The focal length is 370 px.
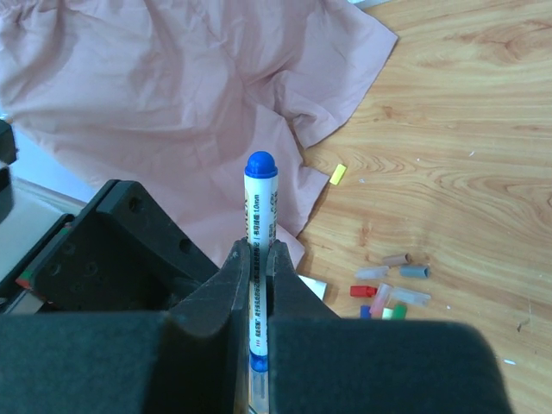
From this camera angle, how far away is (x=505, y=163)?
389mm

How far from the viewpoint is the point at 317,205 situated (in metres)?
0.564

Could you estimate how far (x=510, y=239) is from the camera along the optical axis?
0.363 metres

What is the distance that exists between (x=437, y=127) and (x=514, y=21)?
0.485 feet

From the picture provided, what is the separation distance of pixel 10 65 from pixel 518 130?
0.525m

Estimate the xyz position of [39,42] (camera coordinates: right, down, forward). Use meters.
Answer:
(-0.242, -0.168, 0.376)

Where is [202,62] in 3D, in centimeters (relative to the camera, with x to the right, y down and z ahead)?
(-10.2, -20.0, 51.1)

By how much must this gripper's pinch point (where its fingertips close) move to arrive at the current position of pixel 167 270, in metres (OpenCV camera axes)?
(-0.047, 0.012, 0.030)

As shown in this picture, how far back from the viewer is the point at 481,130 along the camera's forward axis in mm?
420

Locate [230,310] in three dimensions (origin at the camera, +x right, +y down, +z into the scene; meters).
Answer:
(-0.010, 0.023, 0.082)

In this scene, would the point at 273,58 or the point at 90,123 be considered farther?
the point at 273,58

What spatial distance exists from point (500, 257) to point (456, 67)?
0.829 ft

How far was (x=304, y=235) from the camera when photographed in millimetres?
563

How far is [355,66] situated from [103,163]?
0.407 metres

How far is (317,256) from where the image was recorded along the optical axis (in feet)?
1.746

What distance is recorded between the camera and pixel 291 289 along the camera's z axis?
0.095 meters

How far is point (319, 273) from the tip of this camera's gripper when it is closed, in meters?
0.384

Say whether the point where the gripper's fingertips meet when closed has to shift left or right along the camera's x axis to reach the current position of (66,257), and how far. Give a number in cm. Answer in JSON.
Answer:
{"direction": "left", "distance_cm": 8.2}

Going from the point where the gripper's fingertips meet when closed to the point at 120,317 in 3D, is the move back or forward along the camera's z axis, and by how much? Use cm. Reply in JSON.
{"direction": "back", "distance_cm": 11.5}

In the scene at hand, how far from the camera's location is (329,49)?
0.641 metres

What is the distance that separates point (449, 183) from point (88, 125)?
1.387 ft

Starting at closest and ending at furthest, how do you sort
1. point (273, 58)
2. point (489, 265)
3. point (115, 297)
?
point (115, 297) < point (489, 265) < point (273, 58)

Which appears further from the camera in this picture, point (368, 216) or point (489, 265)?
point (368, 216)

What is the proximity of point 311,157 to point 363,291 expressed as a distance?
0.249 meters

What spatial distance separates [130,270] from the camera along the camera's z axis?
18.1 centimetres

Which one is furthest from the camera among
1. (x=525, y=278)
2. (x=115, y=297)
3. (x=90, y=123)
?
(x=90, y=123)
